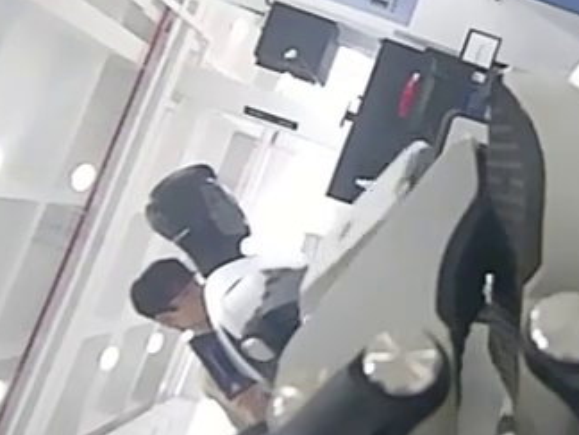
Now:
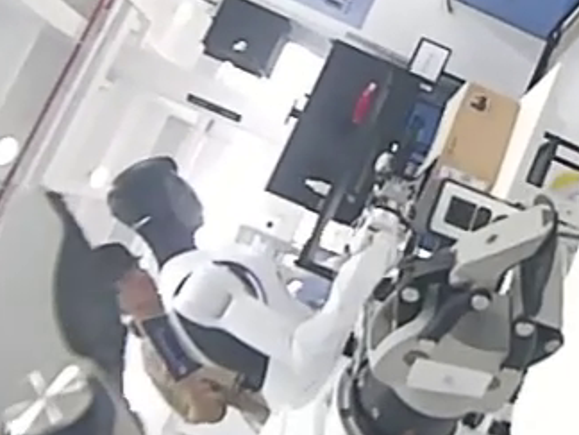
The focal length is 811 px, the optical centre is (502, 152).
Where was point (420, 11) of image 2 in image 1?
[467, 2]
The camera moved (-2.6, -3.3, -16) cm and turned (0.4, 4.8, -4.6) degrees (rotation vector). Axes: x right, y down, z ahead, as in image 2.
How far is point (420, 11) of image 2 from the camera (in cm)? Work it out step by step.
Same point in image 1: (467, 2)
Lens distortion: small
Corrected for the turn = (467, 2) rotated by (-0.4, -4.8, 4.6) degrees = (411, 2)
Parallax in x = 411 - 420 = -9 px, too small to triangulate
Estimated depth ~ 604.9 cm
